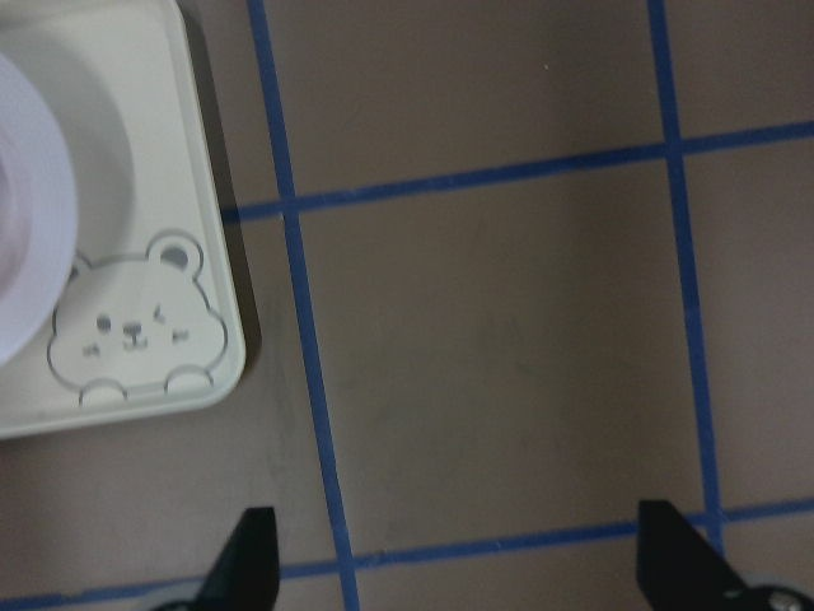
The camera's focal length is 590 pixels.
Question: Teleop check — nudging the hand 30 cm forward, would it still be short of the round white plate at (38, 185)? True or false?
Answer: False.

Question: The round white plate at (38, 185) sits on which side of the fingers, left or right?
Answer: My answer: left.

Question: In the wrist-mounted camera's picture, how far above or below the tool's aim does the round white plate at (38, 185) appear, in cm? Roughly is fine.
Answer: Go 11 cm up.

